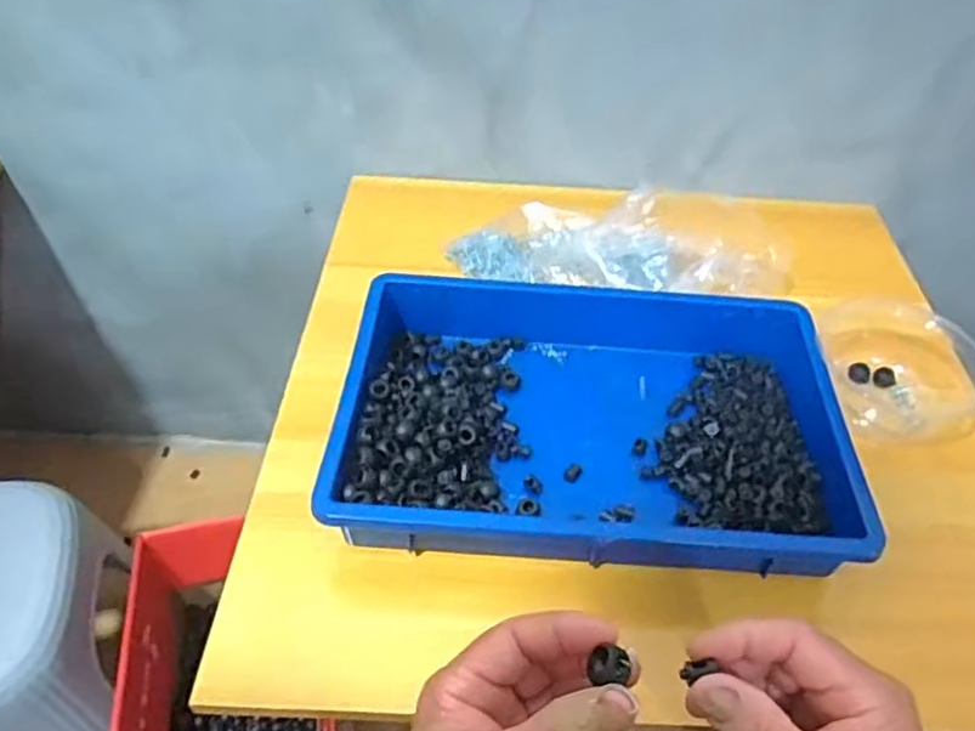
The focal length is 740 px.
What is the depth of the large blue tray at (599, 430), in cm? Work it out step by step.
Edge pixels: (310, 494), (885, 534)
Actual size ≈ 44.8 cm
Apparent size = √((885 - 310)² + (534 - 494)²) = 576 px
Distance = focal length · actual size / apparent size = 740 · 44.8 / 576 = 57.6 cm
